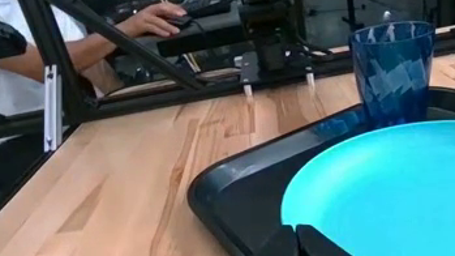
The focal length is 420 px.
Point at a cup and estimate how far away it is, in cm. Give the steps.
Position in the image: (390, 46)
Opposite edges: (358, 79), (430, 67)
Span in pixels = sqrt((430 - 358)**2 + (79 - 67)**2) = 73 px
True span ~ 7.5 cm
Depth = focal length * true span / span in pixels = 420 * 7.5 / 73 = 43.2 cm
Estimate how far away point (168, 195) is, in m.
0.467
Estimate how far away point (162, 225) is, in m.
0.416
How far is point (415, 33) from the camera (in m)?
0.457
